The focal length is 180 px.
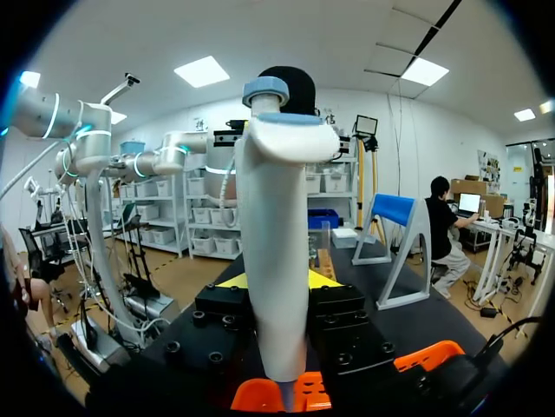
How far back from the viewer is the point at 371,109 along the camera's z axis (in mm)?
2397

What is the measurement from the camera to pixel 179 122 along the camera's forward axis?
113.62 inches

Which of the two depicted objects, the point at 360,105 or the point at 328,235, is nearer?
the point at 328,235

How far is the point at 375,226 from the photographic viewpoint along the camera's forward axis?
84.79 inches

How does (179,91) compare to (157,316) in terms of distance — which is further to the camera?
(179,91)

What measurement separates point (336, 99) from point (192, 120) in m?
2.55

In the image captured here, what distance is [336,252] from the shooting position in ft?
2.54

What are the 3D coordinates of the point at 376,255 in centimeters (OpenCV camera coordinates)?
(40.6, 22.5, 68.0)

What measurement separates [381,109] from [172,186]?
11.705 feet

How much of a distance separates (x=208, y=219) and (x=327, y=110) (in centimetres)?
239.4

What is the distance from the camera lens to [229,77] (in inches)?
82.03

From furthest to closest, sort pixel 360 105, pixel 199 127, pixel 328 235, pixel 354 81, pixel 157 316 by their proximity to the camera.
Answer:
1. pixel 199 127
2. pixel 360 105
3. pixel 354 81
4. pixel 157 316
5. pixel 328 235

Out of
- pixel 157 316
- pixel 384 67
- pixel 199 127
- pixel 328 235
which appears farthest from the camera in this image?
pixel 199 127

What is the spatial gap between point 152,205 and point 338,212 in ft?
10.55

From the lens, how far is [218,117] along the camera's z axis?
9.090ft

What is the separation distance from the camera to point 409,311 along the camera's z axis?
30.2cm

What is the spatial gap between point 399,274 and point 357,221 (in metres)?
1.60

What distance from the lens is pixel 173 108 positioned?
8.967 ft

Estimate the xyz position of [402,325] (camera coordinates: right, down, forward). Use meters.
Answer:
(0.266, 0.268, 0.265)

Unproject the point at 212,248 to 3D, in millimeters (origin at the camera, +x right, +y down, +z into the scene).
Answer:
(-978, 646, 2444)

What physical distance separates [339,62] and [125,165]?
2.47 m

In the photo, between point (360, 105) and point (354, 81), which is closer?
point (354, 81)

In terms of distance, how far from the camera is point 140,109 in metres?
2.38
